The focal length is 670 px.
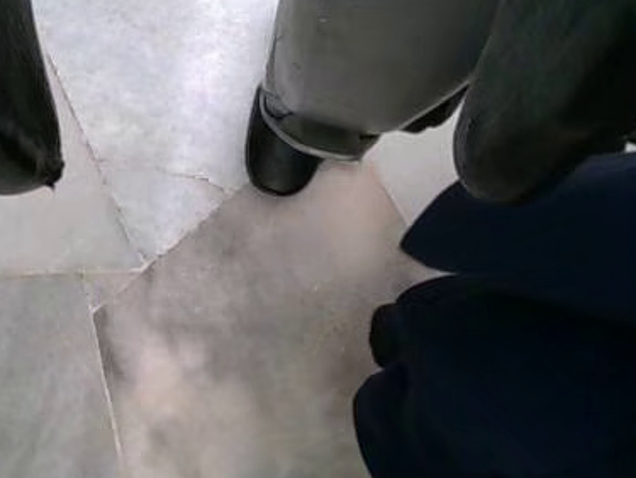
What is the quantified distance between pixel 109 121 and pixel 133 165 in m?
0.046

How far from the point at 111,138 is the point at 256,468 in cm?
32.3

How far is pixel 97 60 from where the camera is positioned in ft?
1.971

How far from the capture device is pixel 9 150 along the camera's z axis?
7.9cm

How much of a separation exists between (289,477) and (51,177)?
0.549 meters

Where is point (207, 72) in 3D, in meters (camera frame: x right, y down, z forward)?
(-0.102, -0.153, 0.614)

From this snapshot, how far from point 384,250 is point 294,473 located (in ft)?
0.705

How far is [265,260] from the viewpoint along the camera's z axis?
60.9 centimetres

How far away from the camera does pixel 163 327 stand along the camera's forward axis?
0.591m

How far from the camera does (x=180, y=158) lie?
1.984 ft

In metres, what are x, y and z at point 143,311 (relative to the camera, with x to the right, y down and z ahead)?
(-0.155, 0.064, 0.590)

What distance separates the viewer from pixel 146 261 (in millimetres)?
593

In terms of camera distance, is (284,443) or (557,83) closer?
(557,83)

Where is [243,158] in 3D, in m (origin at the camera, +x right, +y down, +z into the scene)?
(-0.069, -0.073, 0.612)

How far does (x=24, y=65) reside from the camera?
0.080 meters

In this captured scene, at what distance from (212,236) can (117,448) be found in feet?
0.670

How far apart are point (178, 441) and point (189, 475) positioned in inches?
1.21

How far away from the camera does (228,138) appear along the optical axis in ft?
2.008

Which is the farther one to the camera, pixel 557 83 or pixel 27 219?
pixel 27 219

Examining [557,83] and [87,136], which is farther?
[87,136]

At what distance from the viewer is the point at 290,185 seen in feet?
1.953
